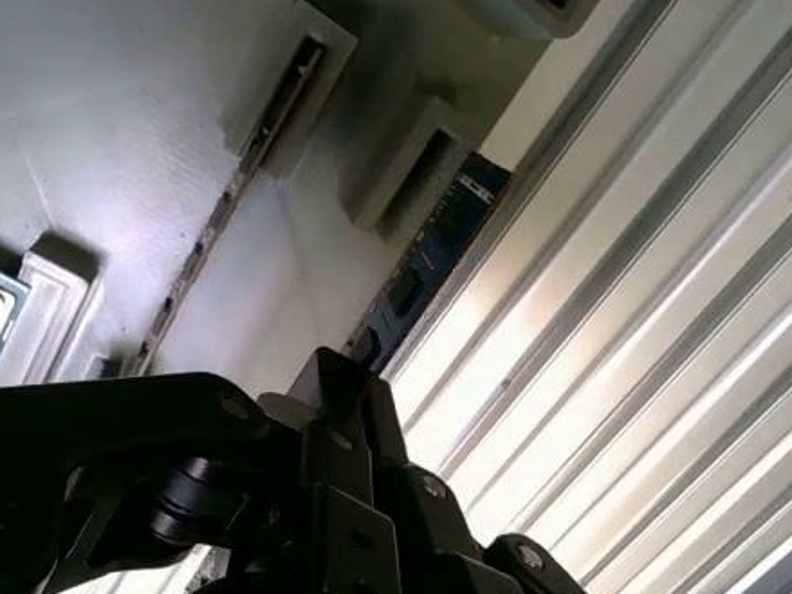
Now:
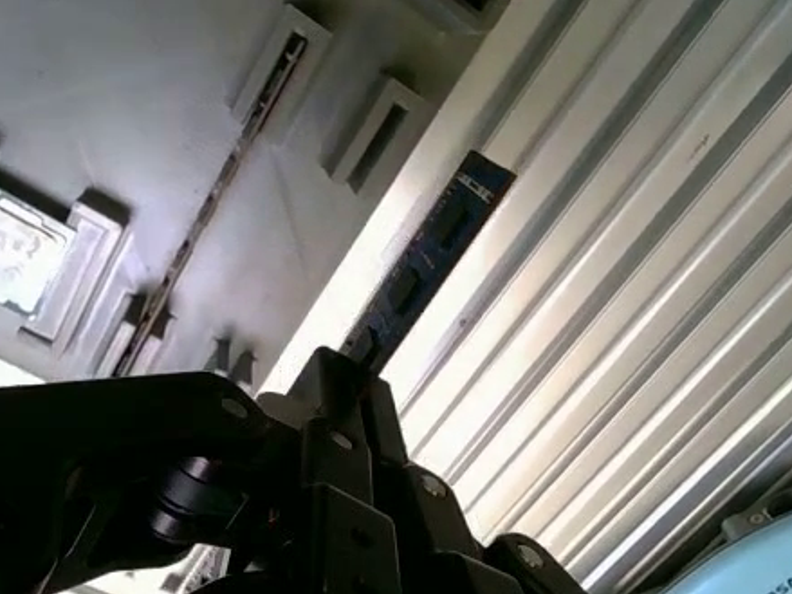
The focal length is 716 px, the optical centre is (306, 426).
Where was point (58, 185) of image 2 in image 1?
[6, 229]
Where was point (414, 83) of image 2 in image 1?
[457, 101]
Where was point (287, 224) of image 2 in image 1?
[296, 275]
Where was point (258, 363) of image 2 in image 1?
hidden
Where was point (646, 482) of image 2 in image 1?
[716, 565]
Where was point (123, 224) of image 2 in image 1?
[90, 278]
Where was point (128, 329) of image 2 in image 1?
hidden
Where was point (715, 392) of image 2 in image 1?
out of view
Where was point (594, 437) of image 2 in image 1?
[658, 517]
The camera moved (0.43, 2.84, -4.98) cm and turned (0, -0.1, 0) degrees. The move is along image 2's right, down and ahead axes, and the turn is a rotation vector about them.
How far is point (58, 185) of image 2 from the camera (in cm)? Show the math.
In image 1: (6, 229)
Lens distortion: small
With the camera's turn undone = (6, 229) rotated by (0, 0.1, 0) degrees = (7, 229)
Parallax in x = 7 − 58 = -51 px
Pixels from centre = 7 − 306 = -299 px
Depth = (focal length × move right − pixels from centre × move ahead) / parallax = (716 × 0.43 − (-299) × (-4.98)) / (-51) = (307.88 − 1489.02) / (-51) = -1181.14 / (-51) = 23.2 cm
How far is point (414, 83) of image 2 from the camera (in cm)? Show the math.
In image 1: (457, 101)
Lens distortion: small
With the camera's turn undone = (457, 101) rotated by (0, 0.1, 0) degrees = (458, 101)
Parallax in x = 458 − 414 = 44 px
Pixels from centre = 458 − 306 = 152 px
Depth = (focal length × move right − pixels from centre × move ahead) / parallax = (716 × 0.43 − 152 × (-4.98)) / 44 = (307.88 − (-756.96)) / 44 = 1064.84 / 44 = 24.2 cm
